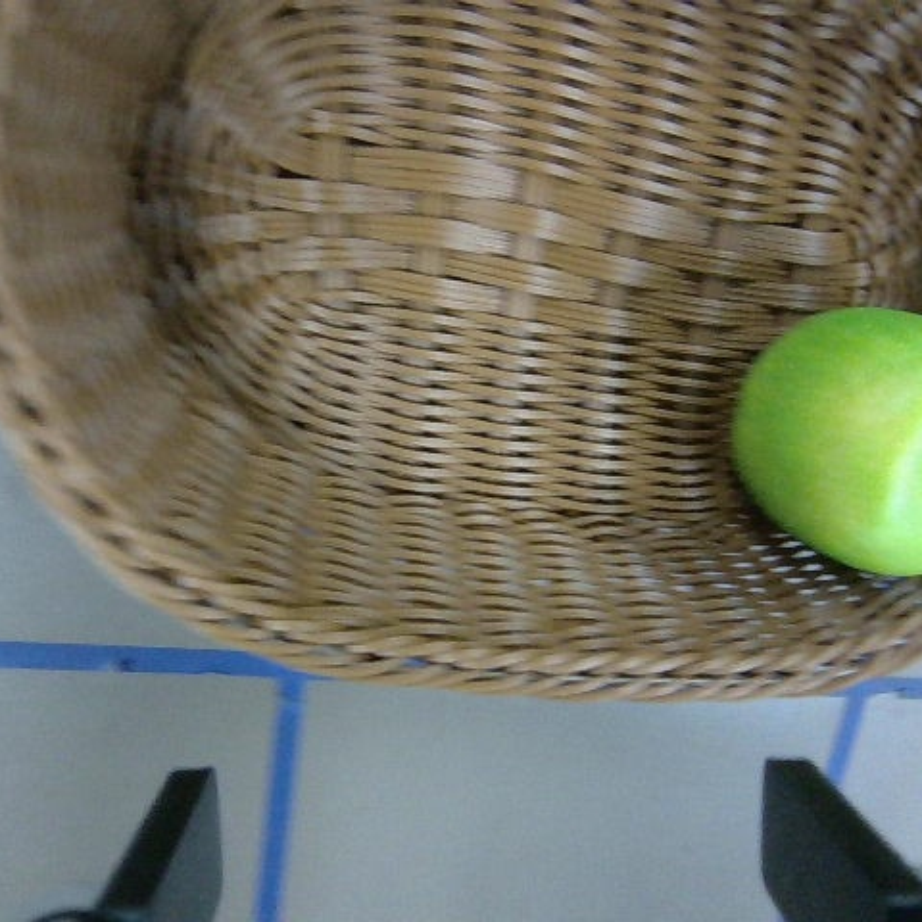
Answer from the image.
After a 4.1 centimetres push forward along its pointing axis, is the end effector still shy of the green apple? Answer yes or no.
Yes

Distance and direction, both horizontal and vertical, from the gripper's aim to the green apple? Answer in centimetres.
12.1 centimetres to the right; 5.8 centimetres up

